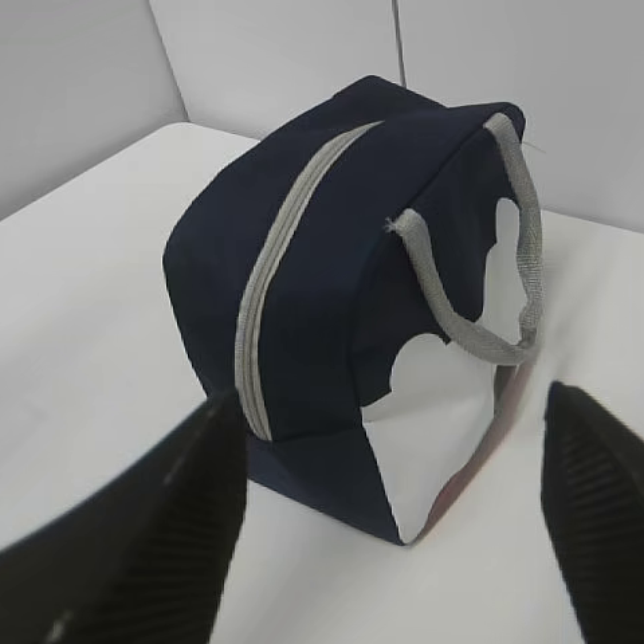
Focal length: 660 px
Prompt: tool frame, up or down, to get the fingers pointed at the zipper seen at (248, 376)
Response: Down.

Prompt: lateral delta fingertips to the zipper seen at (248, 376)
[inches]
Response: Left 2.8 inches.

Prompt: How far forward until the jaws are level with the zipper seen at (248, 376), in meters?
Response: About 0.192 meters.

